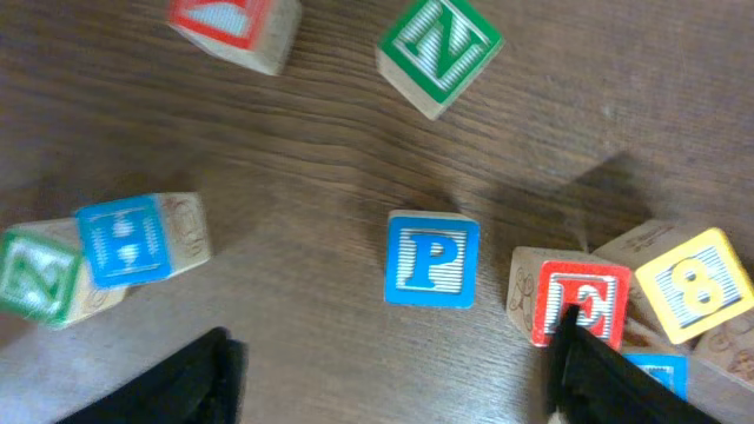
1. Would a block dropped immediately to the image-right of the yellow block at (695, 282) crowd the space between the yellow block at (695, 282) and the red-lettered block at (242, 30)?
no
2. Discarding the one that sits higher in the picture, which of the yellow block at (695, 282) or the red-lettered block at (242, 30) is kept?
the yellow block
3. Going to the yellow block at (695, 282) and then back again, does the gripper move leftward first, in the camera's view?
no
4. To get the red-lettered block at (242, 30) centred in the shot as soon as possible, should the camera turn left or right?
left
